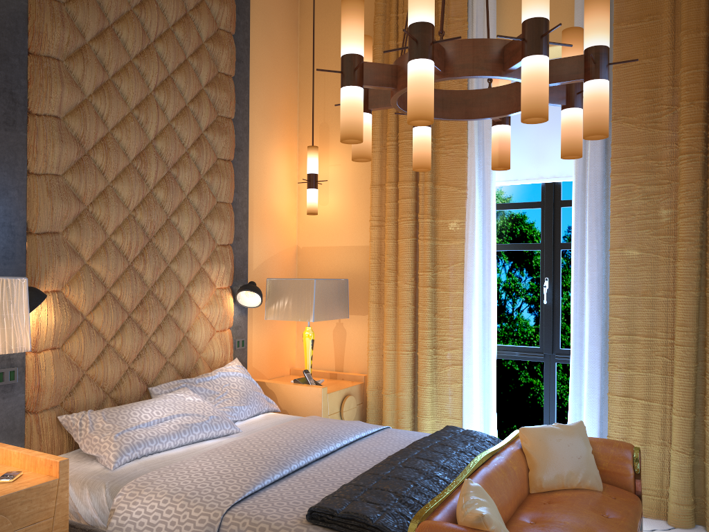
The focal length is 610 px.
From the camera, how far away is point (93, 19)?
3.26 metres

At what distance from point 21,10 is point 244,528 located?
262 centimetres

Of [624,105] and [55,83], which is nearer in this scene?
[55,83]

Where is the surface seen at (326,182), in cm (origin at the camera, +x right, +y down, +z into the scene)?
(-23, -78, 498)

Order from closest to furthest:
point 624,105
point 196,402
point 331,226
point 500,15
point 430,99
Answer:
point 430,99
point 196,402
point 624,105
point 500,15
point 331,226

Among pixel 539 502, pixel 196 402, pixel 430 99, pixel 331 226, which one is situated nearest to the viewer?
pixel 430 99

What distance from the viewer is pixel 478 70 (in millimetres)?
2135

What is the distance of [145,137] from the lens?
358cm

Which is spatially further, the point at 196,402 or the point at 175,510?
the point at 196,402

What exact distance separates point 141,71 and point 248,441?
2204 mm

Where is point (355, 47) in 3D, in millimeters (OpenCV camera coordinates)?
(4, -854, 2266)

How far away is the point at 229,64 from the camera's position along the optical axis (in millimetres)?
4216

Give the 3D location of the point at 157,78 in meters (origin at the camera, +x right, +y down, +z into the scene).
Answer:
(-1.18, -1.19, 3.66)

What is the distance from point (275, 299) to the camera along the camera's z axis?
4368mm

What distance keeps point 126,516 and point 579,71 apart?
246 centimetres

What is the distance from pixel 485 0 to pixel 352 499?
3.48 m

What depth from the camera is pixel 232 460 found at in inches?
111

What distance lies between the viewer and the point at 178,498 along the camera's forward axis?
2.50 metres

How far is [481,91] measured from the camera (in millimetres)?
2701

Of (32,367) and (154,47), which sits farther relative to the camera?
(154,47)

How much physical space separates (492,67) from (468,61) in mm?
86

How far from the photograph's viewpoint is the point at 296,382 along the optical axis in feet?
14.3

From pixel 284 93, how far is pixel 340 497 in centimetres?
353
